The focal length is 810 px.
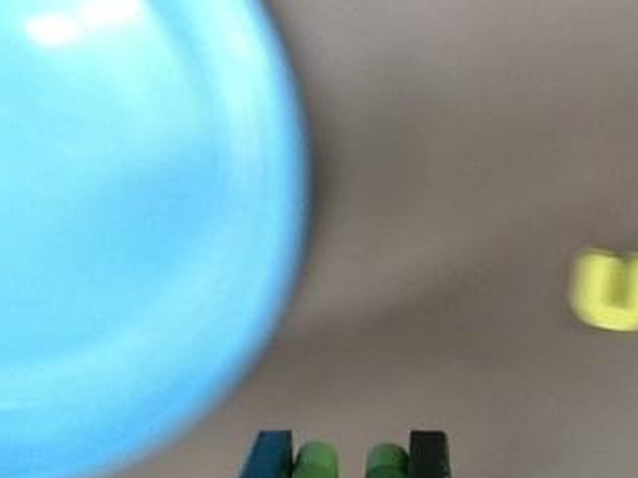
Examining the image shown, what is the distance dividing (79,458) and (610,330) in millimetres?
169

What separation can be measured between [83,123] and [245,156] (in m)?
0.050

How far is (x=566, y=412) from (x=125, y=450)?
0.458 ft

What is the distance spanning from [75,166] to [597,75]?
6.24 inches

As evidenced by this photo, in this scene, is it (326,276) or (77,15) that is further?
(326,276)

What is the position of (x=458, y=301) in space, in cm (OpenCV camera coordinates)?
(4.5, 2.0, 25.5)

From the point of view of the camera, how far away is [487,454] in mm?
270

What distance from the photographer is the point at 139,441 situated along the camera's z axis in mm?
249

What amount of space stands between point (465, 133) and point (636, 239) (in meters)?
0.065

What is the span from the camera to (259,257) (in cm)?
23.2

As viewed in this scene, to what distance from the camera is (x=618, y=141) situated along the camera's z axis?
0.238 metres

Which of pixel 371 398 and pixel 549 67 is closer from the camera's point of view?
pixel 549 67

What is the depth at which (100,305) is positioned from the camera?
0.835ft

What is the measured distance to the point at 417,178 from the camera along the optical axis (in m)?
0.245

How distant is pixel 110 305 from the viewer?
254 millimetres

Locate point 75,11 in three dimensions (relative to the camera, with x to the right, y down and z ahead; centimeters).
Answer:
(-6.9, -6.5, 23.1)

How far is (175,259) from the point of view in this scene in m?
0.248

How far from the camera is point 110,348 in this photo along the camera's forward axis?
25.7 centimetres

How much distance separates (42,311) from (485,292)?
13.7 centimetres

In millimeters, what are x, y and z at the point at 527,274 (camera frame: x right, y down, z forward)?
(66, 11, 252)

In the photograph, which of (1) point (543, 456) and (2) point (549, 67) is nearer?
(2) point (549, 67)
